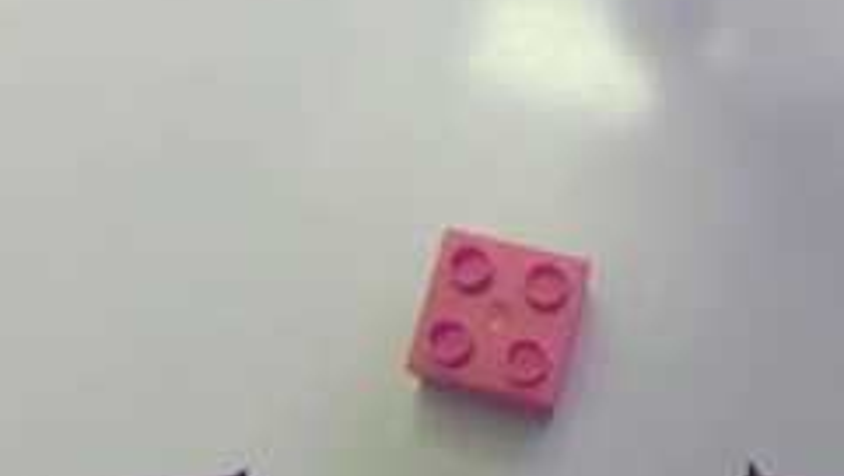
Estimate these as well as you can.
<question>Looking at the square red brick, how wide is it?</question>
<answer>Roughly 3.1 centimetres.</answer>
